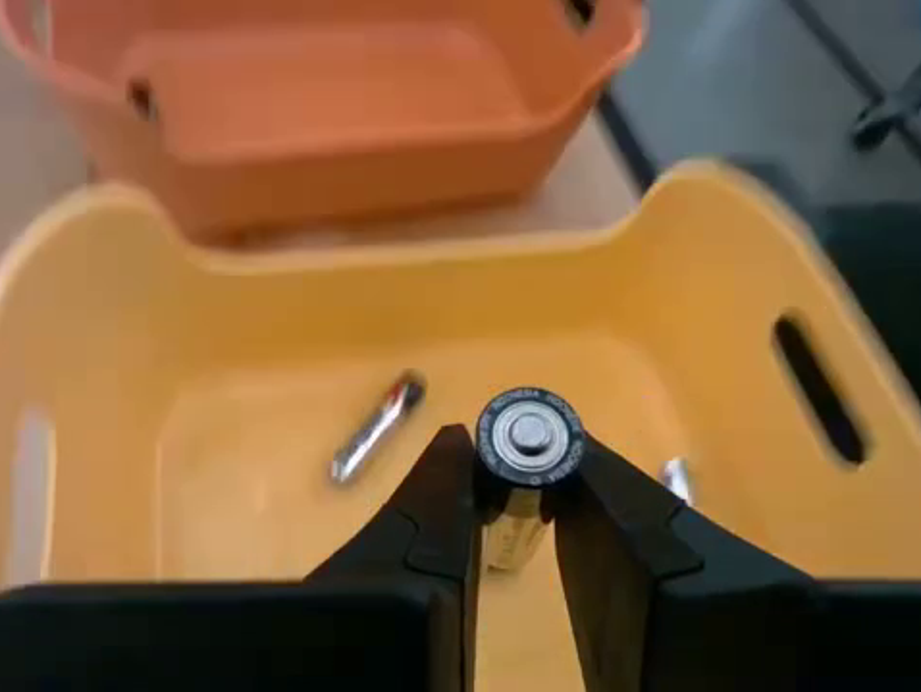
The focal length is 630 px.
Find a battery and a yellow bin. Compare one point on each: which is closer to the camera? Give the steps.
Battery: pixel (530, 432), depth ≈ 8.6 cm
Yellow bin: pixel (201, 363), depth ≈ 20.1 cm
Compare the depths: 8.6 < 20.1
Answer: battery
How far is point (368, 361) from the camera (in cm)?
22.1
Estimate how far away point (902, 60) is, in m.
1.90
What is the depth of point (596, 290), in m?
0.22
